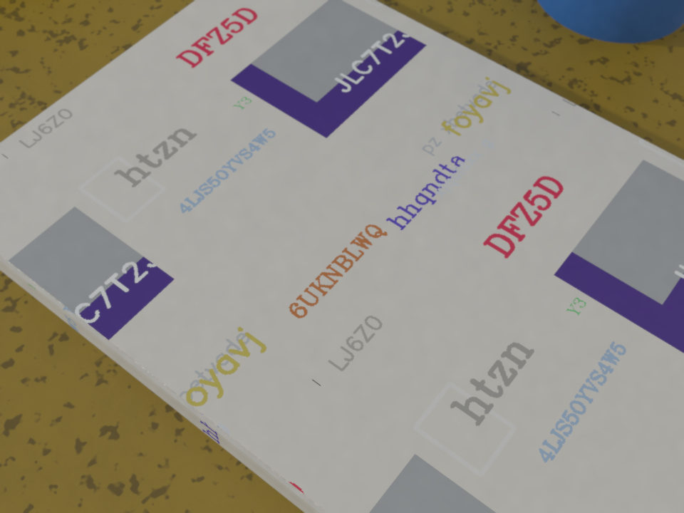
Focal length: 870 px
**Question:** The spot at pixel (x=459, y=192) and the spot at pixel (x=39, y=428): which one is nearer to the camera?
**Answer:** spot at pixel (x=39, y=428)

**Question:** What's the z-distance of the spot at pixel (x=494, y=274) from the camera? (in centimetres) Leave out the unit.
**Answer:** 24.4

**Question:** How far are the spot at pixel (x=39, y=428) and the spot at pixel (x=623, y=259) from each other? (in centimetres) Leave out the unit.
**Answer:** 16.6

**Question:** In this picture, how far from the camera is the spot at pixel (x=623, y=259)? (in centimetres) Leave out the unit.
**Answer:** 24.7

